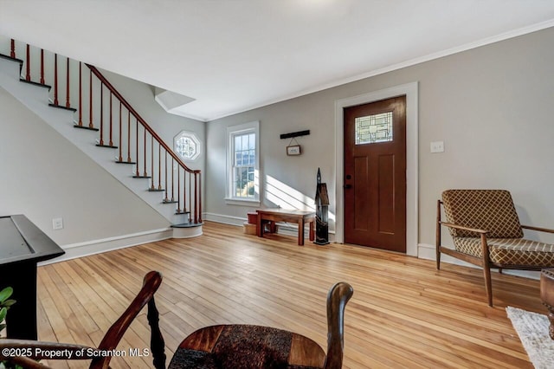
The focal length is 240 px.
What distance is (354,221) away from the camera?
3.59 m

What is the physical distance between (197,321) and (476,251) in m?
2.33

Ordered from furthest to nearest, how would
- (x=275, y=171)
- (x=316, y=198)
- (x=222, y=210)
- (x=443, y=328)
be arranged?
(x=222, y=210) → (x=275, y=171) → (x=316, y=198) → (x=443, y=328)

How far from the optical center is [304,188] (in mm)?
4117

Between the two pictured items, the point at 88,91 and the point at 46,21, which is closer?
the point at 46,21

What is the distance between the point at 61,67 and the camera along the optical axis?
3797mm

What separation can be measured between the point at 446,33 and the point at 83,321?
4.12 m

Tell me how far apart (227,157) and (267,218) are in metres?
2.07

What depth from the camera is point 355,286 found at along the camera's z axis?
2.23 m

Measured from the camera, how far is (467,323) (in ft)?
5.35

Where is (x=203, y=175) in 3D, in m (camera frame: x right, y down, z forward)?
(-1.85, -0.23, 5.98)

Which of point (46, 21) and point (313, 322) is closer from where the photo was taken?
point (313, 322)

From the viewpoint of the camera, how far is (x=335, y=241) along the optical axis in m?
3.73

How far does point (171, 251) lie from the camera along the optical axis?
3330 mm

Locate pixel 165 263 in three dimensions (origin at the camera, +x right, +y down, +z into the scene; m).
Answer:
(-1.33, 0.95, 2.84)

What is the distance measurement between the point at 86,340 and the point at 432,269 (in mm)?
3126

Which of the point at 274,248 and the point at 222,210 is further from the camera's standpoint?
the point at 222,210

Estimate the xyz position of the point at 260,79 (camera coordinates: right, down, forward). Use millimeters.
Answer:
(-243, -1593, 3584)

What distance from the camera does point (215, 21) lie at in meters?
2.26

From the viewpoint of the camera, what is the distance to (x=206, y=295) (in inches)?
80.2

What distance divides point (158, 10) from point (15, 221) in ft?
6.80

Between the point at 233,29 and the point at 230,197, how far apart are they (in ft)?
12.0

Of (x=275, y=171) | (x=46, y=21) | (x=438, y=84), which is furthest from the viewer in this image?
(x=275, y=171)
